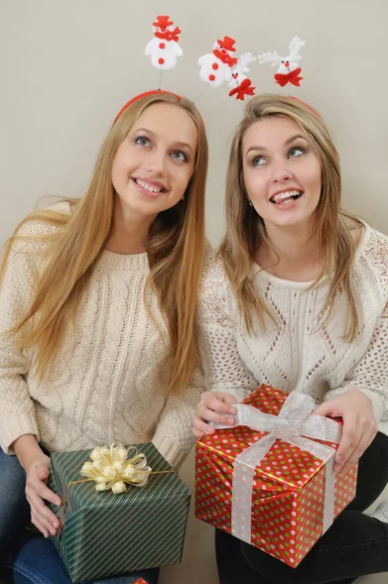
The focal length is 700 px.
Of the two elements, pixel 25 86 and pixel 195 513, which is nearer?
pixel 195 513

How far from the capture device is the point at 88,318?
171 centimetres

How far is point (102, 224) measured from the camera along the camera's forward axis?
1.68 meters

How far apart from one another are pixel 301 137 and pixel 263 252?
12.4 inches

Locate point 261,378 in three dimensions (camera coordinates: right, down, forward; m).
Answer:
(0.17, 0.22, 1.78)

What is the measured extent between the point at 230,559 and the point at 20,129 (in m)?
1.31

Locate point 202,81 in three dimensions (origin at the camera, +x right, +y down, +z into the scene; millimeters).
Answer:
(25, -601, 1996)

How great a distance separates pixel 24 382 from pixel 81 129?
759mm

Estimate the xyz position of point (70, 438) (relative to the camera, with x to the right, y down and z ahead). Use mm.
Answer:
(-310, 370, 1763)

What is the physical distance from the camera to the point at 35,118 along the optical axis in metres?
2.03

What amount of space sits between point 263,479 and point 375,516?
494mm

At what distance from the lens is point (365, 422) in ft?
5.00

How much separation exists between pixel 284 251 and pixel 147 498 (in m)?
0.69

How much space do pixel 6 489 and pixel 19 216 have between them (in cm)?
83

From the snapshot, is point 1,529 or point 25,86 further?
point 25,86

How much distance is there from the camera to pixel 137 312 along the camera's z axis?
68.3 inches

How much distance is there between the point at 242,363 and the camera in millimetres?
1801

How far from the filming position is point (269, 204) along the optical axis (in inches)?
63.8

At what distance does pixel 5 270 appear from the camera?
1.71m

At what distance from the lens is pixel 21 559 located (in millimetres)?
1634
